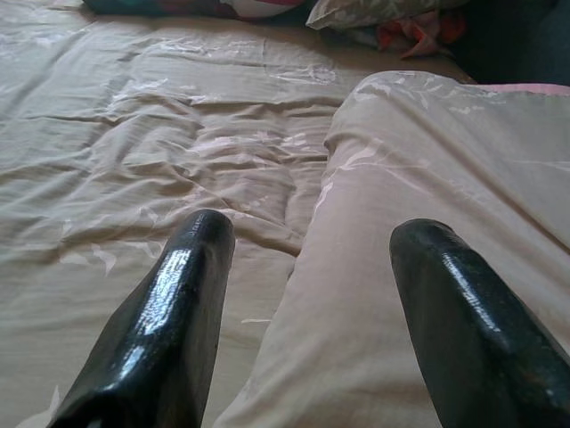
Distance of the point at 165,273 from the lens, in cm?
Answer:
That's 6.8 cm.
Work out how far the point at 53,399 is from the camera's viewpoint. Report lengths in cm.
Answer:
I'd say 27.4 cm.
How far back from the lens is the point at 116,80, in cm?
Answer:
I'd say 67.1 cm.
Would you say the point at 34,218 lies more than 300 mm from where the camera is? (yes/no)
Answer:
Yes
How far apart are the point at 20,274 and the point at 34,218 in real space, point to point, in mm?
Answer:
They're about 79 mm apart.
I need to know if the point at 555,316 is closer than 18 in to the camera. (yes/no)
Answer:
Yes
